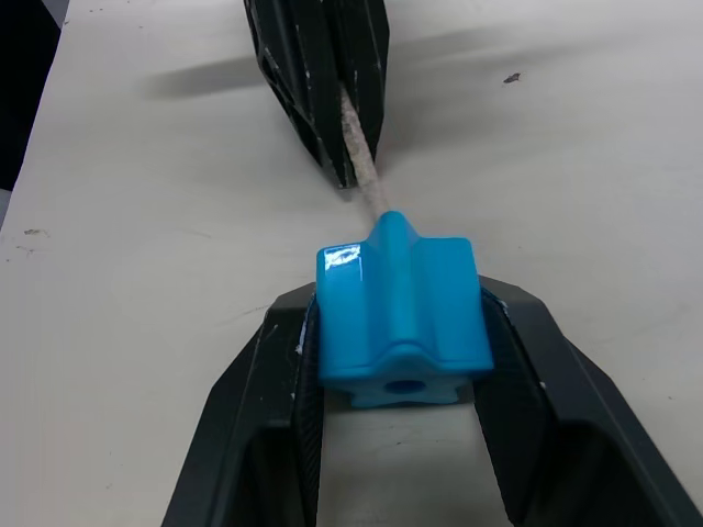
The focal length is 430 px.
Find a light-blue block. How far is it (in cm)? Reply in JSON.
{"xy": [403, 339], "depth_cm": 7.2}
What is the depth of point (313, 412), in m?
0.071
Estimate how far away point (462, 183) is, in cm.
11.9
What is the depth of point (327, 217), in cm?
11.8
